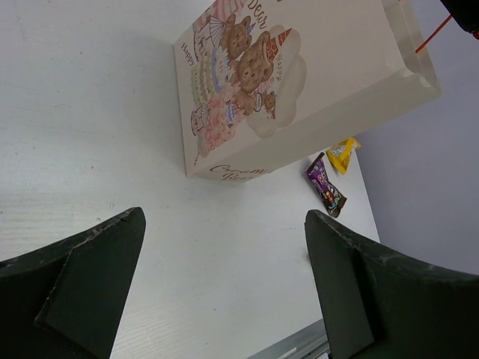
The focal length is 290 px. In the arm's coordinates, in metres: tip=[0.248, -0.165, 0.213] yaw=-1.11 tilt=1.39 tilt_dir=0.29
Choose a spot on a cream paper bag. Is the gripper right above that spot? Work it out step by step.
Cream paper bag: pixel (283, 78)
Spot straight below the gripper: (88, 263)
Offset right in the picture: about 0.093 m
Offset up in the picture: about 0.168 m
Picture right, in the arm's axes = (cos(yaw), sin(yaw)) = (cos(-1.11), sin(-1.11)) = (0.445, -0.896)
Picture up, in the arm's axes = (-sin(yaw), cos(yaw)) = (0.896, 0.445)
Move = offset right * picture right + offset up * picture up = 0.093 * (0.445, -0.896) + 0.168 * (0.896, 0.445) = (0.192, -0.009) m
Goal = tip + move = (0.248, -0.165) + (0.192, -0.009) = (0.440, -0.174) m
Length of the move = sqrt(0.192^2 + (-0.009)^2) = 0.192 m
Lined up (within 0.02 m)? 0.192 >= 0.02, so no
